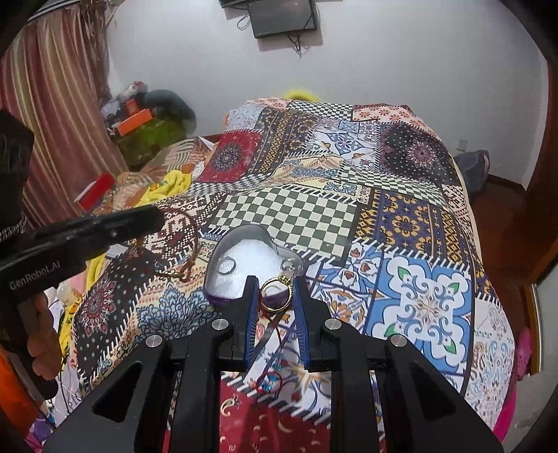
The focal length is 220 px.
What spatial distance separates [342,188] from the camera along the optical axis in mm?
318

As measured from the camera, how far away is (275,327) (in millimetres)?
186

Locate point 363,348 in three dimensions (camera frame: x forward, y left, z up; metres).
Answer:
(0.061, -0.032, -0.041)

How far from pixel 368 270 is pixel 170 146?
125.3cm

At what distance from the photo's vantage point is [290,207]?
12.05 inches

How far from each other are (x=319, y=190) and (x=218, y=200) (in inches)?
6.58

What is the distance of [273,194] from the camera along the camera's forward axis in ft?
1.06

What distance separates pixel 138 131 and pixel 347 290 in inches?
65.55

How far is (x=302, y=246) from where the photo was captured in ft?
0.85

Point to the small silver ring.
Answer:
(227, 266)

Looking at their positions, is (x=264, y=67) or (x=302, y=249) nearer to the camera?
(x=302, y=249)

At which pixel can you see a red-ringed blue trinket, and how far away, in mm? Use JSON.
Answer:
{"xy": [268, 382], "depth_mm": 143}

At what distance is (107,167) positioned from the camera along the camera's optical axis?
1.40 m

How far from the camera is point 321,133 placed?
0.56 metres

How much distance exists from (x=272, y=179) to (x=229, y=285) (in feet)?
1.06

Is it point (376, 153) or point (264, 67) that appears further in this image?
point (264, 67)

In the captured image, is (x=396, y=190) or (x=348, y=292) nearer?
(x=348, y=292)

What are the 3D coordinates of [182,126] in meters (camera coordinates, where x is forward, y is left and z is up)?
(1.583, 0.769, 0.894)

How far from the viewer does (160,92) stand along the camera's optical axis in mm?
1239
